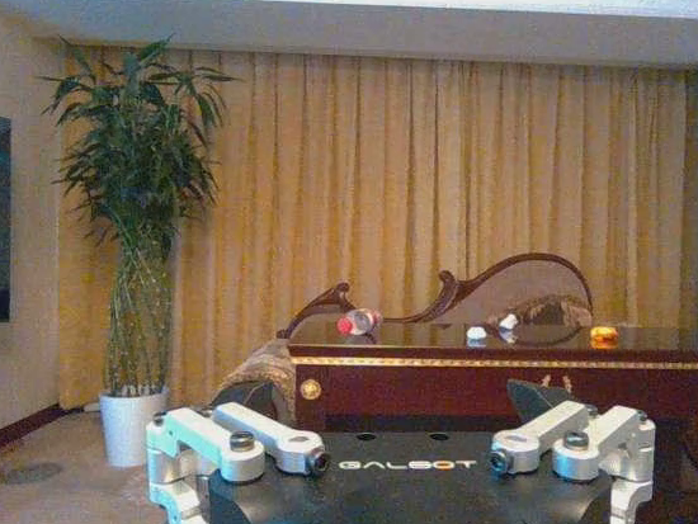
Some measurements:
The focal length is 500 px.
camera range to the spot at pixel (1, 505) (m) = 2.0
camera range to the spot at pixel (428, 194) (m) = 3.2
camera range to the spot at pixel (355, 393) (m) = 1.1
